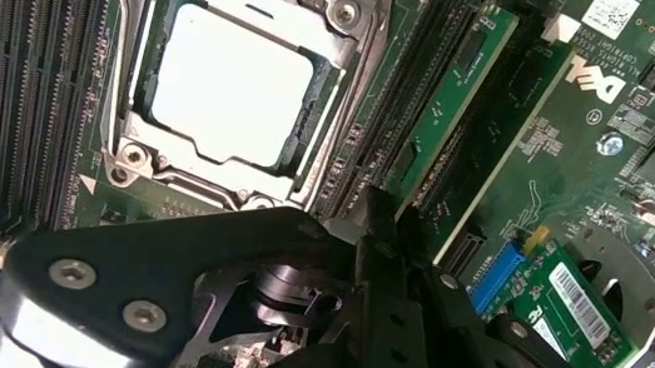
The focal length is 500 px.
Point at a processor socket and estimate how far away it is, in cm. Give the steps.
Position in the image: (249, 51)
Edge pixels: (117, 60), (361, 92)
Size in the image = √((361 - 117)² + (92 - 60)²) = 246 px
True size ≈ 7.7 cm
Depth = focal length × true size / size in the image = 500 × 7.7 / 246 = 15.7 cm
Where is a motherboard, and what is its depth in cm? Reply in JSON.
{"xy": [541, 95], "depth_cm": 12.7}
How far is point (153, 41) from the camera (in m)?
0.149
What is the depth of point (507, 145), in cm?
13.5
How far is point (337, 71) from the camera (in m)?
0.153
